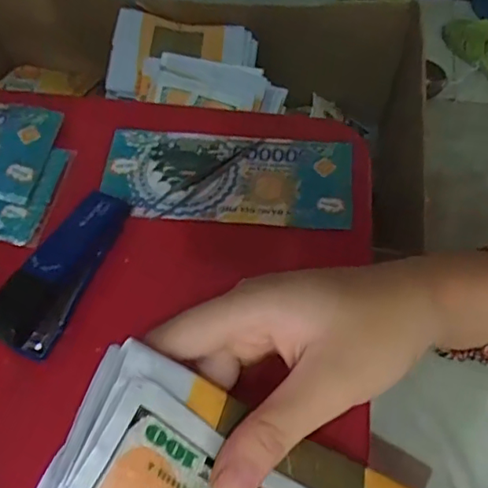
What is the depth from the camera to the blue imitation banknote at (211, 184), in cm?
33.2
